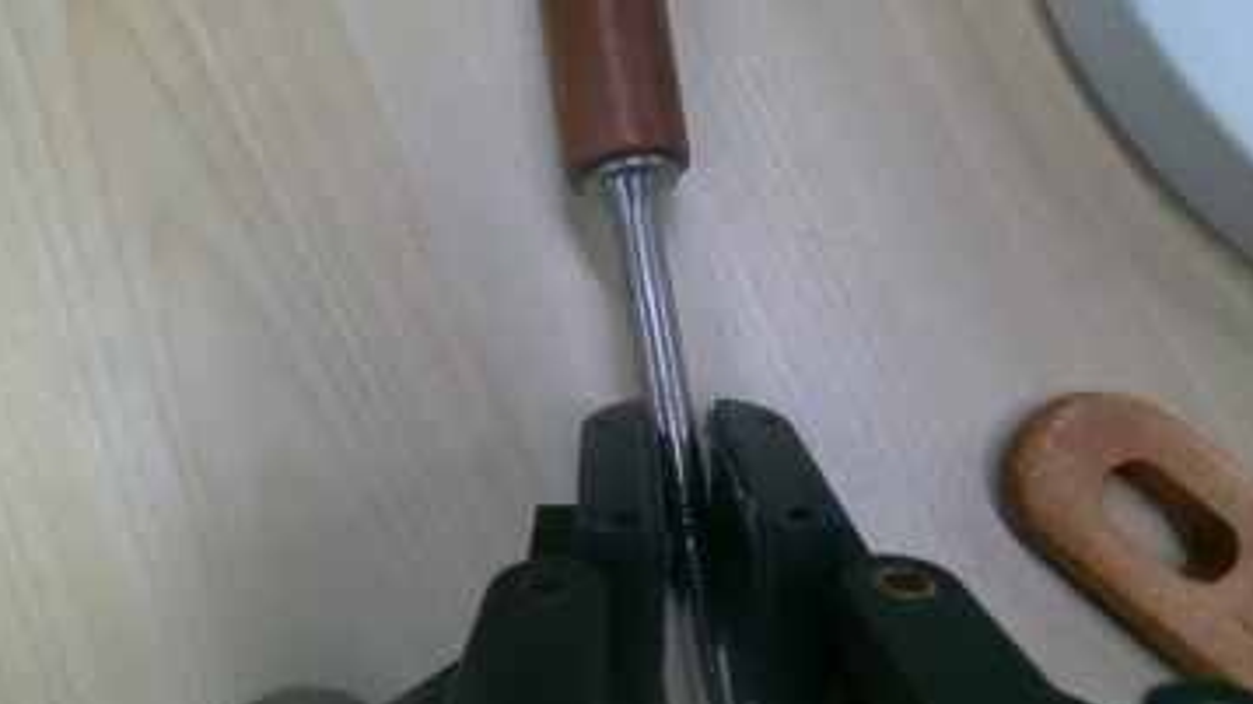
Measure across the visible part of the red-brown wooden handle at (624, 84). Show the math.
Real size ≈ 1.7 cm
Edges: (555, 94), (676, 77)
Size in pixels = √((676 − 555)² + (94 − 77)²) = 122 px
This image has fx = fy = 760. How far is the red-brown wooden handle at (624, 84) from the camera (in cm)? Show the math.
Distance from the camera = focal length × real size / size in pixels = 760 × 1.7 / 122 = 10.6 cm
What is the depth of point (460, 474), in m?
0.115
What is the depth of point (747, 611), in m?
0.080
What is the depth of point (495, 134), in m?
0.118
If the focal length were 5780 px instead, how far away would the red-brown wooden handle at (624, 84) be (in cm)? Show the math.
Distance from the camera = focal length × real size / size in pixels = 5780 × 1.7 / 122 = 80.5 cm
